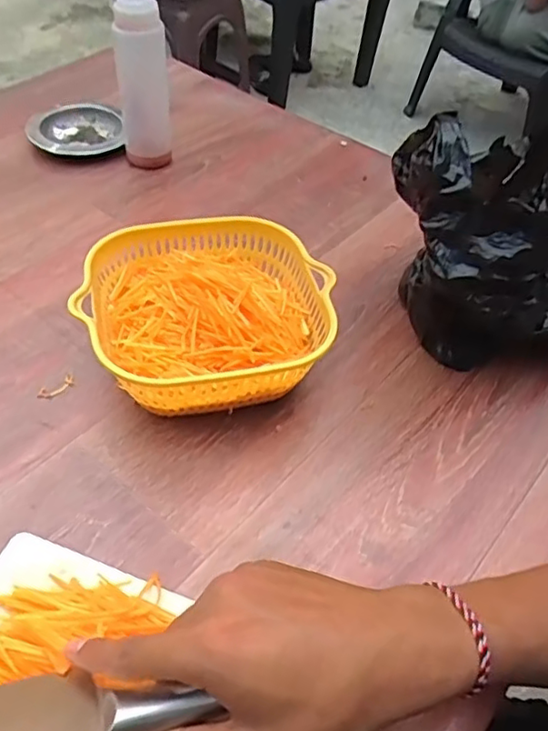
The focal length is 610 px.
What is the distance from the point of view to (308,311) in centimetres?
45.9

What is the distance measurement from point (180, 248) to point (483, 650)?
35.5cm

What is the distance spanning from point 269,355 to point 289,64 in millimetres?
2591

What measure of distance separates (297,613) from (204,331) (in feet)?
0.735

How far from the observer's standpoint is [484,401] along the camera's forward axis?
474 mm

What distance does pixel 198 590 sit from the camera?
35.2cm

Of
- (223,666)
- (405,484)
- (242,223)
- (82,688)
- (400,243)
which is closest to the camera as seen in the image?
(223,666)

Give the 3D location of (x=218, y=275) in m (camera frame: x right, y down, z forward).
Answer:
(-0.040, -0.064, 0.436)

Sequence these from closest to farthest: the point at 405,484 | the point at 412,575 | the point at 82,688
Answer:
the point at 82,688 → the point at 412,575 → the point at 405,484

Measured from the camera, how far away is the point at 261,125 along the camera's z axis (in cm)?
73.8

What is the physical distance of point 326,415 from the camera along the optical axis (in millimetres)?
452

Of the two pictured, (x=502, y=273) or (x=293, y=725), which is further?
(x=502, y=273)

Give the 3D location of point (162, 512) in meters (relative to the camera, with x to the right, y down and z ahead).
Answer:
(-0.073, 0.095, 0.389)

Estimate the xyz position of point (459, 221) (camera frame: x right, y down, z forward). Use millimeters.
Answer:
(118, -91, 395)

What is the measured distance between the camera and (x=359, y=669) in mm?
238

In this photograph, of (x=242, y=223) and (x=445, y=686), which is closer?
(x=445, y=686)

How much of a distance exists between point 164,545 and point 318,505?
0.340 feet

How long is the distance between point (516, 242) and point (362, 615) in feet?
0.815

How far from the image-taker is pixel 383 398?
470mm

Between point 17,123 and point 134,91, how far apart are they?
7.37 inches

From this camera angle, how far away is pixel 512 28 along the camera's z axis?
81.88 inches

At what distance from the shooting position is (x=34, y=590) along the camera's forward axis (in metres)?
0.333

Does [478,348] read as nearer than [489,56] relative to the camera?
Yes
